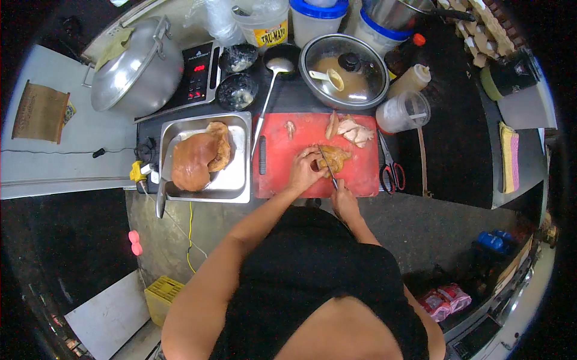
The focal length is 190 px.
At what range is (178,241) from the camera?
4.580ft

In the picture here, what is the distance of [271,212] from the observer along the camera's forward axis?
0.410m

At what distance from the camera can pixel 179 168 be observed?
480mm

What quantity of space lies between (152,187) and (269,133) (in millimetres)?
477

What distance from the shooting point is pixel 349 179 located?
53.8 cm

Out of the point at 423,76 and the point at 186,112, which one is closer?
the point at 423,76

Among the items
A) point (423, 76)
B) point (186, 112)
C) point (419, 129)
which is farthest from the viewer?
point (186, 112)

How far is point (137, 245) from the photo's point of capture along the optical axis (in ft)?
4.671

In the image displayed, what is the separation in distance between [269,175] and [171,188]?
329mm

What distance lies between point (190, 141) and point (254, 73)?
0.283 metres

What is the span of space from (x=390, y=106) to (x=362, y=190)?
10.61 inches

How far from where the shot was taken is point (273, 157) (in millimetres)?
547

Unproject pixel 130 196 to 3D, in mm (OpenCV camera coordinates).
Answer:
(-1562, 119, 1417)

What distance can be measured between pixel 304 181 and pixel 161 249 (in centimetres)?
168.7

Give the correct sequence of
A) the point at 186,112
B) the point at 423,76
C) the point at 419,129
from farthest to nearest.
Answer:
the point at 186,112 > the point at 419,129 > the point at 423,76

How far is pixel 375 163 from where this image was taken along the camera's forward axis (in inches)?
21.05

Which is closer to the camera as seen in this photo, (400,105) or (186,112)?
(400,105)

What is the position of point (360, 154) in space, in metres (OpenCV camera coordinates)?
(0.241, -0.096, 0.535)

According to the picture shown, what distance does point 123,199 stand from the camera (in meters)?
1.396

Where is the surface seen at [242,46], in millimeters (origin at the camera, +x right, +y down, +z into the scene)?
(-142, -487, 499)

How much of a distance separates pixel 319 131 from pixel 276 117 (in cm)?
13.8

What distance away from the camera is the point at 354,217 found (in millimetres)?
436
